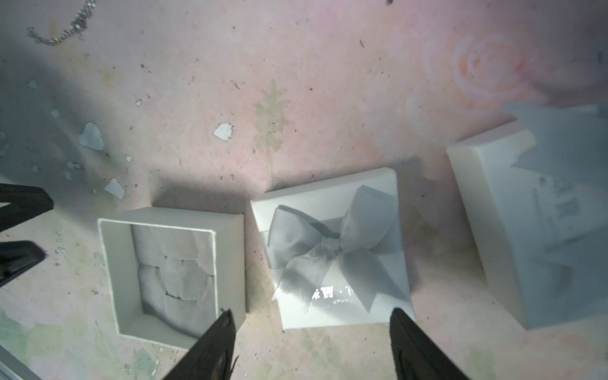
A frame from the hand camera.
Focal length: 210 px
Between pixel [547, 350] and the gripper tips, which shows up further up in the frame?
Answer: the gripper tips
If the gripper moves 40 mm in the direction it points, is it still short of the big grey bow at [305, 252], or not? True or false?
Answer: false
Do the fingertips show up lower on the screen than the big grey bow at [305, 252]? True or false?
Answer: true
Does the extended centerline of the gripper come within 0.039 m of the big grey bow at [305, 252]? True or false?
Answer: true
